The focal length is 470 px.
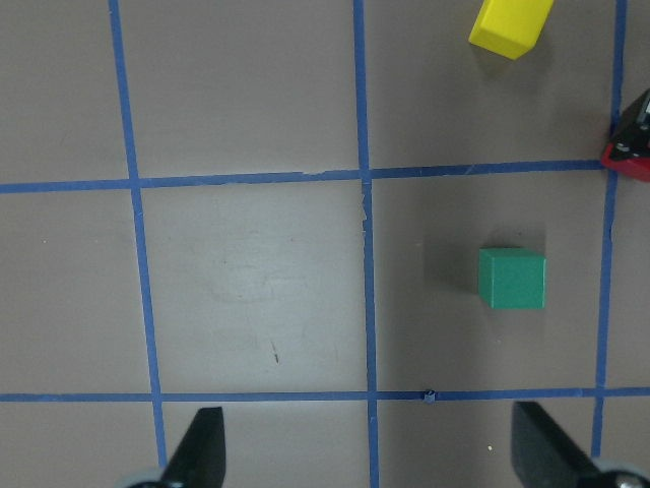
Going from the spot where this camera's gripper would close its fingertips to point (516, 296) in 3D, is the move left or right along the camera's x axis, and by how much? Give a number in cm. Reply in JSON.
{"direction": "right", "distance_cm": 16.2}

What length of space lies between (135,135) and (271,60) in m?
0.158

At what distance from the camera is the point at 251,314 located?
505mm

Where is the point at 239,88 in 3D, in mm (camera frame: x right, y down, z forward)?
(-88, -155, 467)

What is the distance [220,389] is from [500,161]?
0.381m

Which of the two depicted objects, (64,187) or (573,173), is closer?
(573,173)

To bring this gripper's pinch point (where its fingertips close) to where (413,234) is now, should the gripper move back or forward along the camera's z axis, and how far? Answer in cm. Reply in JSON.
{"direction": "forward", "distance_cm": 32.0}

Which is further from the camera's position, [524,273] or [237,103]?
[237,103]

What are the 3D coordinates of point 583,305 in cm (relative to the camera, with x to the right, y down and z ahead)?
(26.2, 6.1, 48.2)

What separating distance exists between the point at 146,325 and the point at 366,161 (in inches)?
11.60

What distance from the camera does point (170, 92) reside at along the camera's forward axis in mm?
471

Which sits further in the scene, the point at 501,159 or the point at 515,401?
the point at 515,401

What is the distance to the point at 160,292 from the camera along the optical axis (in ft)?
1.661

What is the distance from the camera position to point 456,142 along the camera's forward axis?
46.3 centimetres

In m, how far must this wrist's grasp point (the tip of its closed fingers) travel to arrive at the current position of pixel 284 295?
0.344

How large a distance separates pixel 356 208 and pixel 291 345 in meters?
0.162

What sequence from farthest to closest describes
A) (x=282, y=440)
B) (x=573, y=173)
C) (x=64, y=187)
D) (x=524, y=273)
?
(x=282, y=440)
(x=64, y=187)
(x=573, y=173)
(x=524, y=273)

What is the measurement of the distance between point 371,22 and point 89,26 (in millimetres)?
277

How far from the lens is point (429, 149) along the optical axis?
0.466 m

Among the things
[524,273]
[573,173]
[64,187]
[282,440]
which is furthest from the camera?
[282,440]

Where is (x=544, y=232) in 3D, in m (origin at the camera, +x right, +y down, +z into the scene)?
(0.218, -0.014, 0.472)

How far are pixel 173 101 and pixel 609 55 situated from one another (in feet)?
1.388

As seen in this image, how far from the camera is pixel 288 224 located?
486mm

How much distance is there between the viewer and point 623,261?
18.59 inches

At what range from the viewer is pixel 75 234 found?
50.1 cm

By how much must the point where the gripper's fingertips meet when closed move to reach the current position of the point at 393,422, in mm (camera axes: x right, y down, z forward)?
(59, 135, 355)

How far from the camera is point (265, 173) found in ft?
1.571
